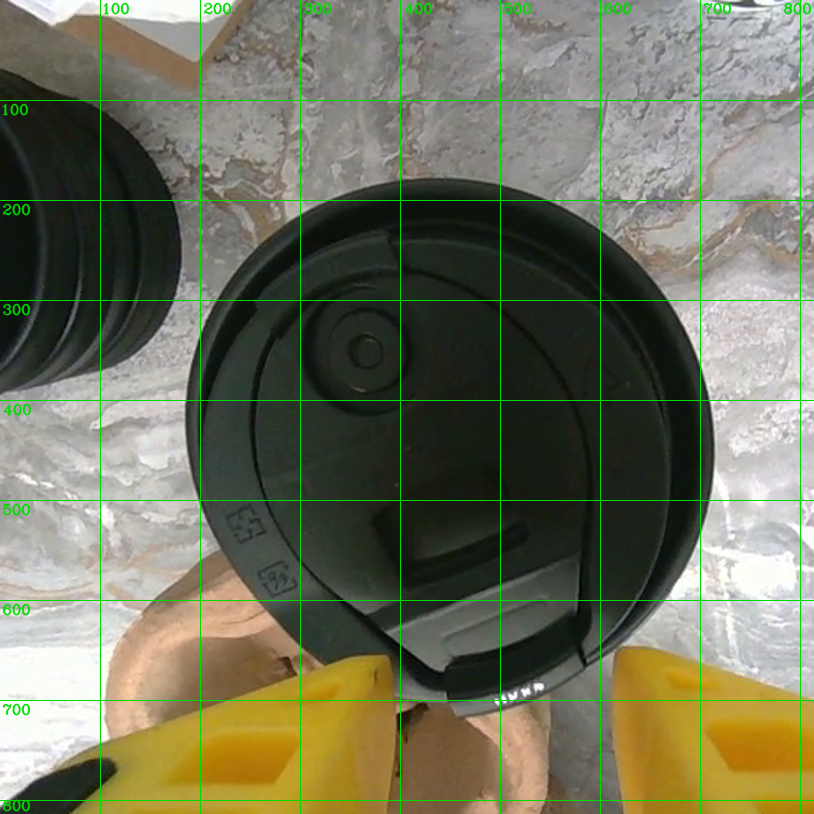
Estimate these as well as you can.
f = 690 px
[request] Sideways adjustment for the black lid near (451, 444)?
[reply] Left by 0.3 inches.
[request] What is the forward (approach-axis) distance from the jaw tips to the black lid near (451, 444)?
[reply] About 0.8 inches.
